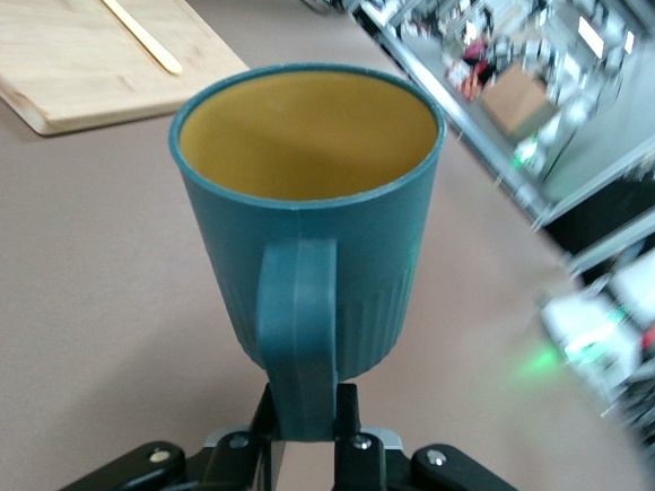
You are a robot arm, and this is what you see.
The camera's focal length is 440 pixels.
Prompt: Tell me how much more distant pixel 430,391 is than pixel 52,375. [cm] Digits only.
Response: 22.2

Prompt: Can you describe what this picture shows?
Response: A gripper holds a mug by its handle above a plain tabletop, with a board in one corner and a blurry, cluttered room beyond the table's edge.

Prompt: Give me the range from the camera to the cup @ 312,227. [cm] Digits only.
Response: 9.9

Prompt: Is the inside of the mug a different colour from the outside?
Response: Yes, the inside is yellow while the outside is teal.

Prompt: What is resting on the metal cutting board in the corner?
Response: The board is wooden, not metal, and a thin, light-coloured utensil is resting on it.

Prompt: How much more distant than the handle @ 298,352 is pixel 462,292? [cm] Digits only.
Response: 57.3

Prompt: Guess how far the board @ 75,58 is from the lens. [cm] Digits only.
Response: 36.2

